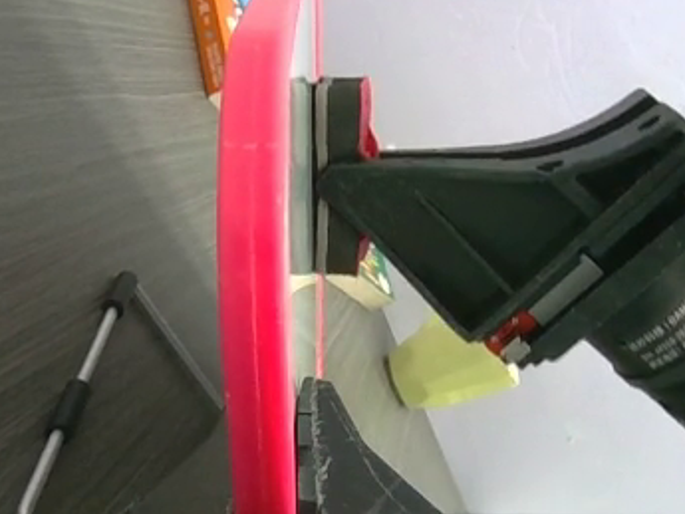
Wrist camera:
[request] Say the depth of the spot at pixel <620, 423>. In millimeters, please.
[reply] Roughly 865 millimetres.
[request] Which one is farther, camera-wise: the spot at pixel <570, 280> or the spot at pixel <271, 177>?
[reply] The spot at pixel <570, 280>.
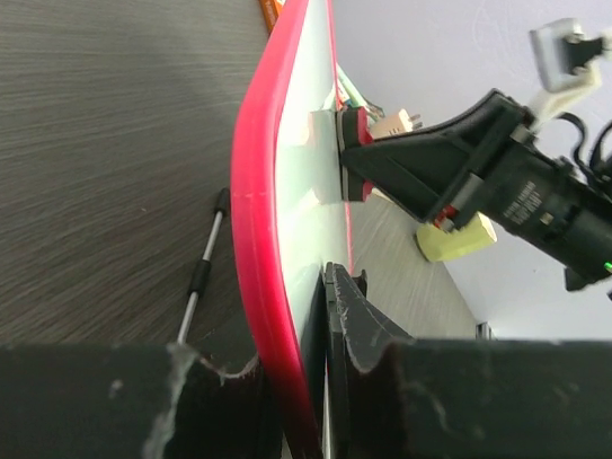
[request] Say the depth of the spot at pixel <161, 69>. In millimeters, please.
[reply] Roughly 364 millimetres.
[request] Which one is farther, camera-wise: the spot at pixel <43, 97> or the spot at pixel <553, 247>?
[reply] The spot at pixel <553, 247>.
